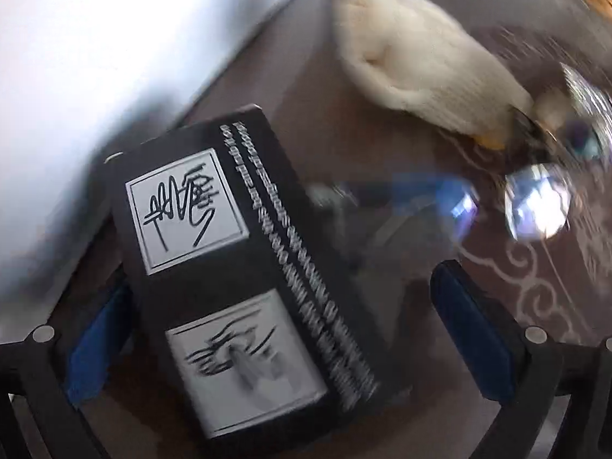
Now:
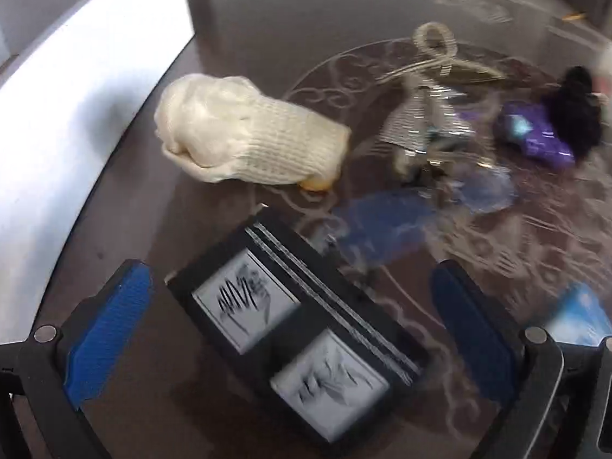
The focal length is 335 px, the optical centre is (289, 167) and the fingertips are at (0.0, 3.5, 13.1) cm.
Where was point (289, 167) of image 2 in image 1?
[476, 115]
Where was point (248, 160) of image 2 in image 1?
[441, 95]
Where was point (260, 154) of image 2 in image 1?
[455, 91]
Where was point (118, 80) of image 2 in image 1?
out of view
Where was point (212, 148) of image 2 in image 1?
[416, 66]
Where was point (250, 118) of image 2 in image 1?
[456, 46]
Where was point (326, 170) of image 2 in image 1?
[508, 128]
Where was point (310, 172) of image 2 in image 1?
[493, 126]
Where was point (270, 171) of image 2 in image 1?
[456, 113]
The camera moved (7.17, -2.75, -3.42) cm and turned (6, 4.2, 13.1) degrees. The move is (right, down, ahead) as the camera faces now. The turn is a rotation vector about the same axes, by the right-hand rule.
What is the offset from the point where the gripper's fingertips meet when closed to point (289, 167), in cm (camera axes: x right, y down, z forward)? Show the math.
In image 1: (476, 115)
Lens distortion: too large to triangulate
Depth ≈ 17.2 cm
Right of the camera = (x - centre x) · depth / focal length = (289 - 289) · 17.2 / 335 = 0.0 cm
Down from the camera = (y - centre y) · depth / focal length = (167 - 167) · 17.2 / 335 = 0.0 cm
Offset = (right, down, depth) - fingertips = (0.0, 0.0, 17.2) - (0.0, 3.5, 13.1) = (0.0, -3.5, 4.1) cm
Between the fingers? no
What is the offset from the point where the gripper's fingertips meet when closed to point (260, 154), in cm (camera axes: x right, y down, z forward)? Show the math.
In image 1: (455, 91)
Lens distortion: too large to triangulate
Depth ≈ 16.9 cm
Right of the camera = (x - centre x) · depth / focal length = (260 - 289) · 16.9 / 335 = -1.5 cm
Down from the camera = (y - centre y) · depth / focal length = (154 - 167) · 16.9 / 335 = -0.7 cm
Offset = (right, down, depth) - fingertips = (-1.5, -0.7, 16.9) - (0.0, 3.5, 13.1) = (-1.5, -4.2, 3.8) cm
Between the fingers? no
